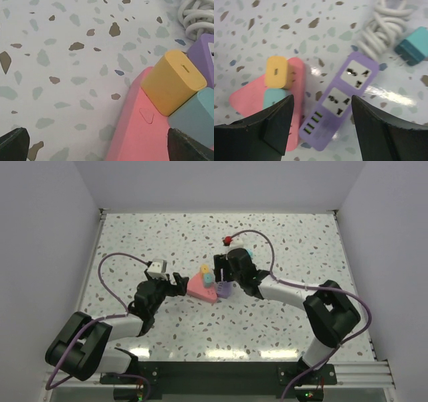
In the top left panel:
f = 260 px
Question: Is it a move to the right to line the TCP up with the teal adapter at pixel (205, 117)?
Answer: yes

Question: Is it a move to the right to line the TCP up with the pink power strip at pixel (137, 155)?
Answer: yes

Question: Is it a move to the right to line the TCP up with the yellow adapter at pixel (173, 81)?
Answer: yes

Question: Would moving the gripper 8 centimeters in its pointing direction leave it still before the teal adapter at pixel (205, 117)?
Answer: no

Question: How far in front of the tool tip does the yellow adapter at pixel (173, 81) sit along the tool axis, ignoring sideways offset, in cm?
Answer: Looks like 6.5 centimeters.

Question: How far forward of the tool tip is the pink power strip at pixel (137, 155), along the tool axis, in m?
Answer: About 0.016 meters, forward only.

